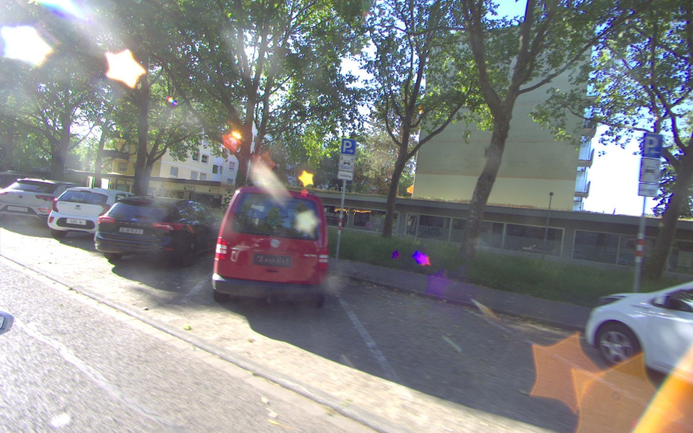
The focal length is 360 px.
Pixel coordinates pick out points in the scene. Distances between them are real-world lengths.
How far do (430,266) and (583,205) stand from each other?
89.9 ft

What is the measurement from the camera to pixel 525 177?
27349 mm

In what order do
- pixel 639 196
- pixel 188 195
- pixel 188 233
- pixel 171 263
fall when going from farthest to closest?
pixel 188 195 → pixel 171 263 → pixel 188 233 → pixel 639 196

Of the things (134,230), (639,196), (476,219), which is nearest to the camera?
(639,196)

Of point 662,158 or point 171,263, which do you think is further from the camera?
point 171,263

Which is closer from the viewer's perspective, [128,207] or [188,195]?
[128,207]

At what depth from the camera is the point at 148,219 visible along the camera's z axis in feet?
23.6

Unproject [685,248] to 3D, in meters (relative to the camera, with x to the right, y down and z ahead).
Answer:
(24.64, 1.56, 26.02)

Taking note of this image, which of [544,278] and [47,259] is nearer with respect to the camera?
[47,259]

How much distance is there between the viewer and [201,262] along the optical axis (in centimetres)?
908

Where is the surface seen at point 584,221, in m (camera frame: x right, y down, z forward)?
(14.94, -0.27, 22.51)

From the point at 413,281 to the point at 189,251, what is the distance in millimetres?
5330

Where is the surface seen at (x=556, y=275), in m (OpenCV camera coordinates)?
(7.07, 1.61, 12.08)

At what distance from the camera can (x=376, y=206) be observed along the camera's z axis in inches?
1228

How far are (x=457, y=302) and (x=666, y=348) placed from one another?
353 centimetres

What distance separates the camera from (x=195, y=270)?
8004 millimetres

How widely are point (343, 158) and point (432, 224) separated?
2601cm

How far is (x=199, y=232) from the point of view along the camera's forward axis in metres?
8.69

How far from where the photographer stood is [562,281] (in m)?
10.00

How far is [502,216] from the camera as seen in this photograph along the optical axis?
86.0 feet

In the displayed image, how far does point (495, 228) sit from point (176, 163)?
144ft

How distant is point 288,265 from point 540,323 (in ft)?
15.6

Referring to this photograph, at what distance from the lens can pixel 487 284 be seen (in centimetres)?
952
